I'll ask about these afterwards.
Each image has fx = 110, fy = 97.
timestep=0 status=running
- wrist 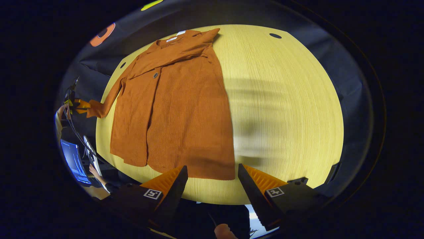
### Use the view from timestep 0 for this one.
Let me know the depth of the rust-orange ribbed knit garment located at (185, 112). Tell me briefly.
Estimated at 226 mm.

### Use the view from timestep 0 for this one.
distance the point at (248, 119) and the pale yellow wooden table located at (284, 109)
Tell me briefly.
roughly 88 mm

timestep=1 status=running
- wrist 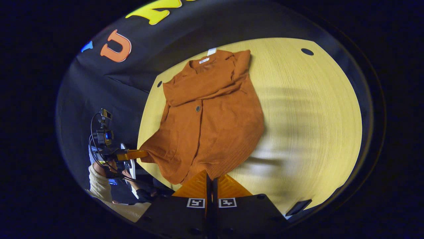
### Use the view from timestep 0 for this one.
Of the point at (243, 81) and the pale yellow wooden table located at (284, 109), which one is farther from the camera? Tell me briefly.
It's the point at (243, 81).

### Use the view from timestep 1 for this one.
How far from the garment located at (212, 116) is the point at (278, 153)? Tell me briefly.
219 mm or so.

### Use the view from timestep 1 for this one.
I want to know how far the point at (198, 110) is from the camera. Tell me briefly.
Roughly 346 mm.

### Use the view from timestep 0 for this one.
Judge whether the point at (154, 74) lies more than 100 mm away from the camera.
Yes

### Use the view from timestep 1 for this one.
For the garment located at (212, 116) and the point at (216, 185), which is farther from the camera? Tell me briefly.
It would be the garment located at (212, 116).

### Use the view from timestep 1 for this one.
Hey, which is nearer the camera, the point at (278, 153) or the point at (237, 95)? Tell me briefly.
The point at (278, 153) is closest.

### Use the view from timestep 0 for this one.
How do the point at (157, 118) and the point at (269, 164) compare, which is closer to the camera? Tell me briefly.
The closer one is the point at (269, 164).

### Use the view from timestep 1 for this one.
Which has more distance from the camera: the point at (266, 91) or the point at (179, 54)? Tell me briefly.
The point at (179, 54) is the more distant one.

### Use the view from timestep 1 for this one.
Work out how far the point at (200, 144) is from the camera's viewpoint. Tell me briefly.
Roughly 314 mm from the viewpoint.

